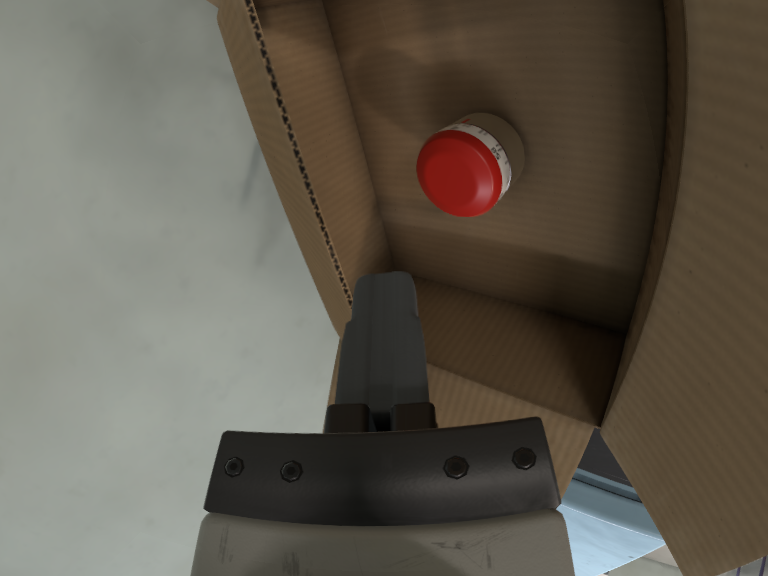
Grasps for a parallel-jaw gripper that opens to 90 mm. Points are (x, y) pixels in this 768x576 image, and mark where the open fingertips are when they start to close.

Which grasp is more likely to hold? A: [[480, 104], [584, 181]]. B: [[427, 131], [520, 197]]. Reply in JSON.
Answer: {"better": "B", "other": "slips"}

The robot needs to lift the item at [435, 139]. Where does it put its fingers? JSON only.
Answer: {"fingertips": [[433, 117], [511, 208]]}

